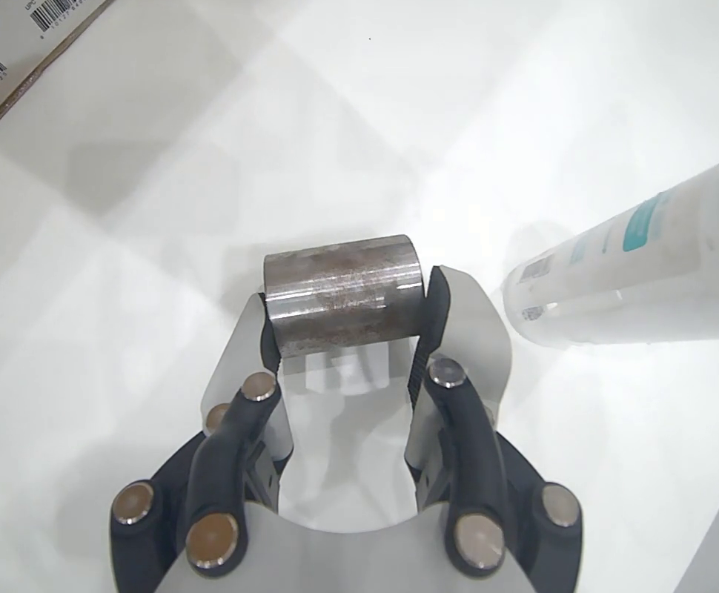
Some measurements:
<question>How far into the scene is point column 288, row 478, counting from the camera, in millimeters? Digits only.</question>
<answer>140</answer>
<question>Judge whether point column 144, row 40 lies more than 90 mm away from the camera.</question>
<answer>Yep</answer>
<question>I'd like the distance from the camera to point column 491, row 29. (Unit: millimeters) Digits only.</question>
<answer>160</answer>
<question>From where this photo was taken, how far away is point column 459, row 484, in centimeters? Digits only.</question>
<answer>6.7</answer>
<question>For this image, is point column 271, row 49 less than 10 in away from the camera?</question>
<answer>Yep</answer>
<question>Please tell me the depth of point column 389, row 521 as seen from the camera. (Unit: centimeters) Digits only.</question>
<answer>13.9</answer>
